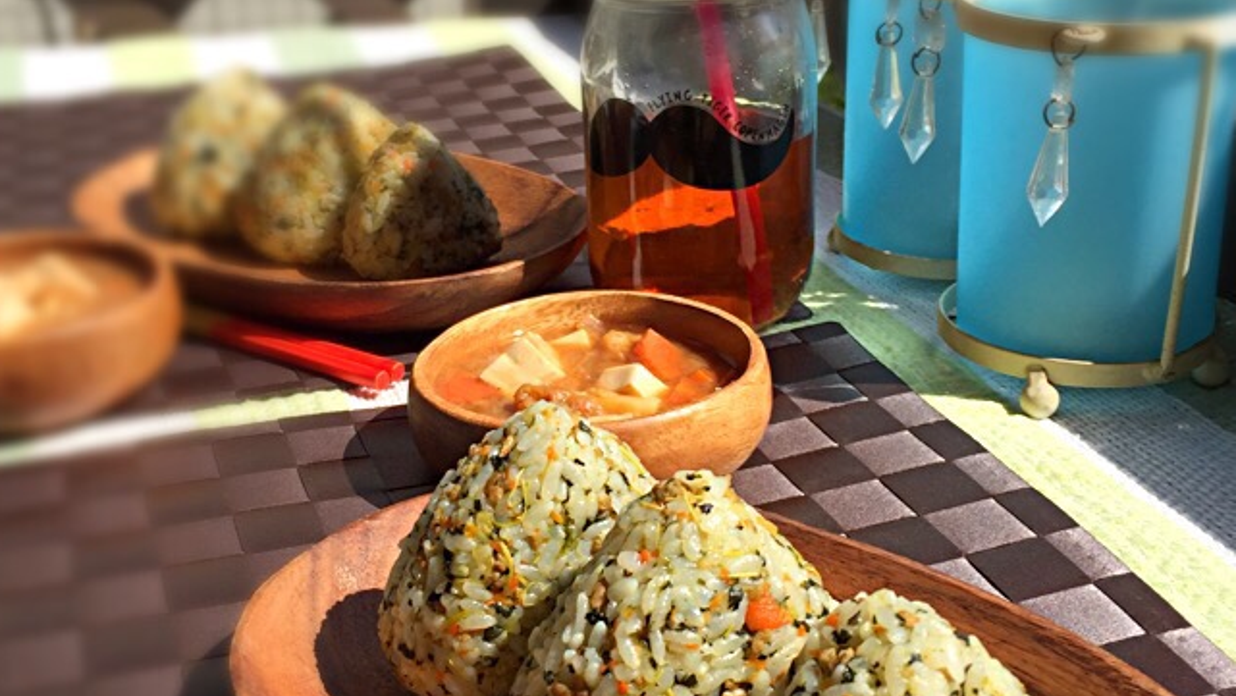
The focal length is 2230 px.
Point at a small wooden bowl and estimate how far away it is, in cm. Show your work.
Location: (648, 436)
Opposite edges: (413, 371), (772, 386)
Apparent size = sqrt((772 - 413)^2 + (386 - 371)^2) = 359 px
Physical size ≈ 12.6 cm
Distance from the camera = focal length * physical size / apparent size = 2230 * 12.6 / 359 = 78.3 cm
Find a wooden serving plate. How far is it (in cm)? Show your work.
Location: (338, 286)
Opposite edges: (76, 216), (569, 259)
Apparent size = sqrt((569 - 76)^2 + (259 - 216)^2) = 495 px
Physical size ≈ 18.2 cm
Distance from the camera = focal length * physical size / apparent size = 2230 * 18.2 / 495 = 82.0 cm
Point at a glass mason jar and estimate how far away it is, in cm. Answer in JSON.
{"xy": [700, 108], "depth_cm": 80.1}
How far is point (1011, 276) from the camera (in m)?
0.88
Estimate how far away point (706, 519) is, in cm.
63.4
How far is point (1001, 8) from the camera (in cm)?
82.3
